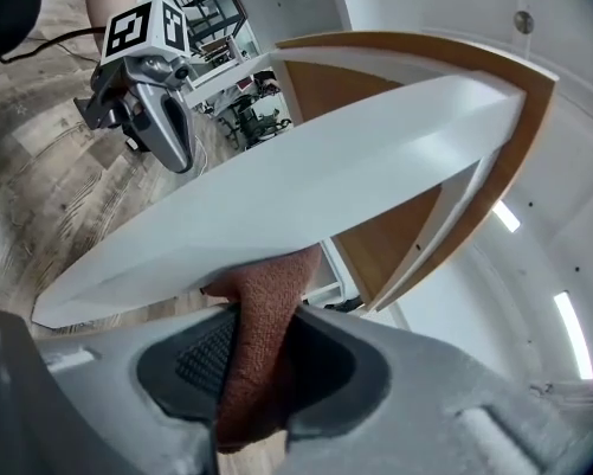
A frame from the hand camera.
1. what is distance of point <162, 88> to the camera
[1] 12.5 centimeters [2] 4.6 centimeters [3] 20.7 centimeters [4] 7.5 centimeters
1
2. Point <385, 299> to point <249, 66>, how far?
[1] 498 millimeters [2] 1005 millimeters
2
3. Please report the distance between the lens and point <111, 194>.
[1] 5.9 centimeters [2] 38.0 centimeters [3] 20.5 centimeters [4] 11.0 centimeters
2
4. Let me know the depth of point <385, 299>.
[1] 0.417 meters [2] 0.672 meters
2
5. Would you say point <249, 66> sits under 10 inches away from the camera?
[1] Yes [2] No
2
